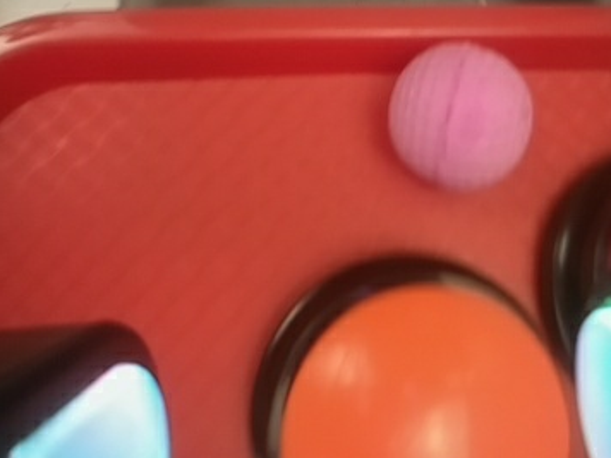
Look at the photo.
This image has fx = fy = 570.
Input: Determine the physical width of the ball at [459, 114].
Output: The span of the ball at [459, 114] from edge to edge is 3.8 cm.
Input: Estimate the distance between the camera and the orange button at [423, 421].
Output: Seen from the camera, the orange button at [423, 421] lies at a depth of 12.9 cm.
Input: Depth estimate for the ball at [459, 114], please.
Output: In camera coordinates, the ball at [459, 114] has a depth of 14.3 cm.
